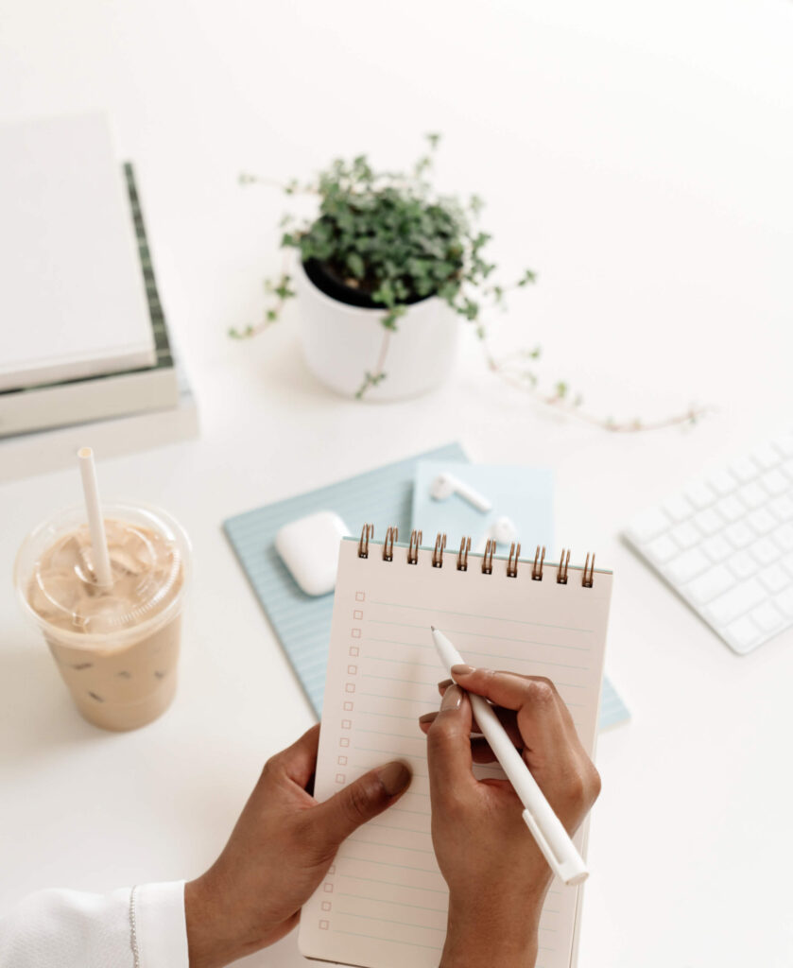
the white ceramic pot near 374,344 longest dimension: 10.5 cm
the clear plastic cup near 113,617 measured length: 12.4 cm
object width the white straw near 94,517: 0.7 cm
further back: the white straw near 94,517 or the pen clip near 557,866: the white straw
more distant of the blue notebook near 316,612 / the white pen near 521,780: the blue notebook
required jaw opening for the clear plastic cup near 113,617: 8.4 cm
